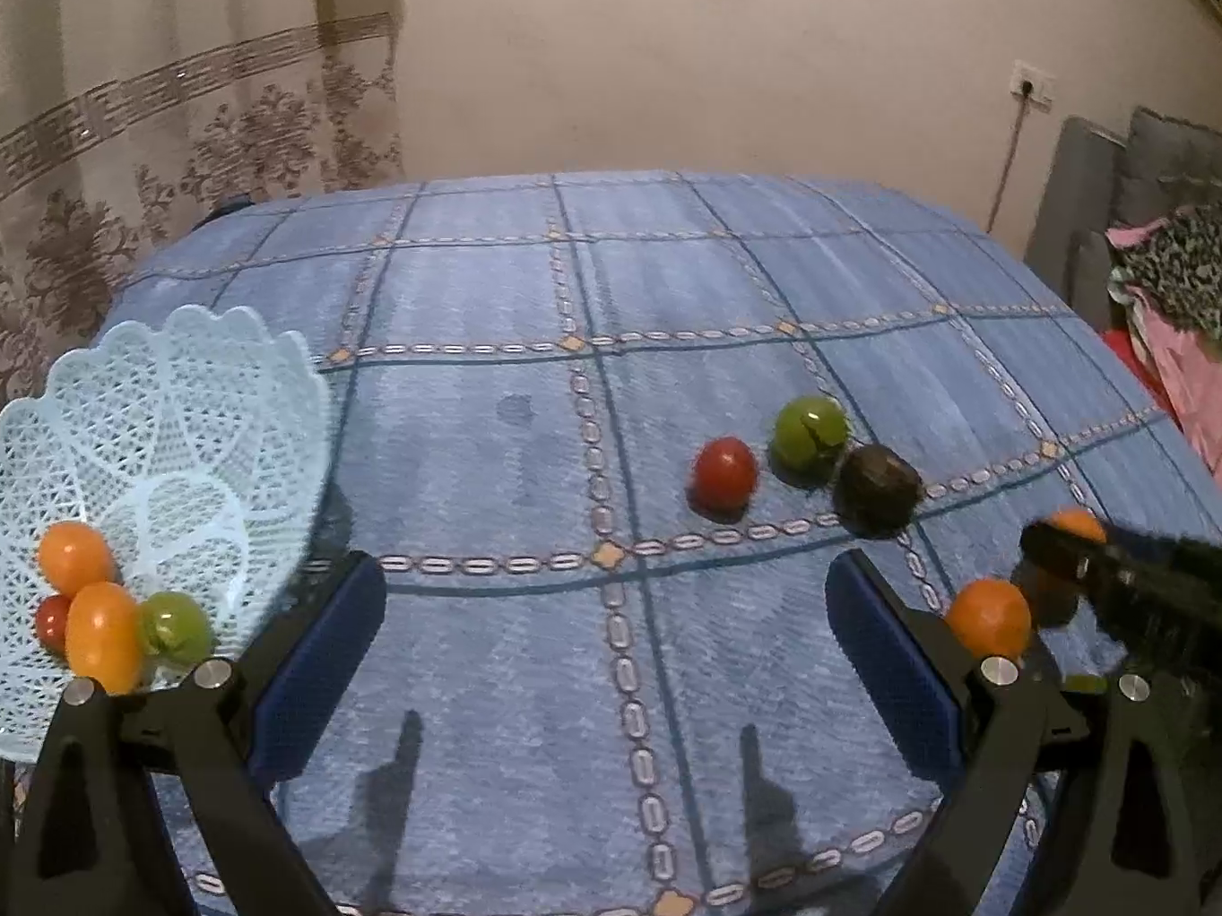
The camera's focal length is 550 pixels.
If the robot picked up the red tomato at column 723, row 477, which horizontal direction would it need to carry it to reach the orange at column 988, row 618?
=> Right
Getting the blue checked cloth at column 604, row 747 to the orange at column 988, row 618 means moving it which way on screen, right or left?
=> Right
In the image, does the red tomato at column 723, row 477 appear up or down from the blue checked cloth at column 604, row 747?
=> Up
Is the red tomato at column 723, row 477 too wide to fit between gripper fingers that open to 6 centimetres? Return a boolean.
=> False
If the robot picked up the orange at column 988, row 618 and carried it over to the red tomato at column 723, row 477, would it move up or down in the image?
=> Up
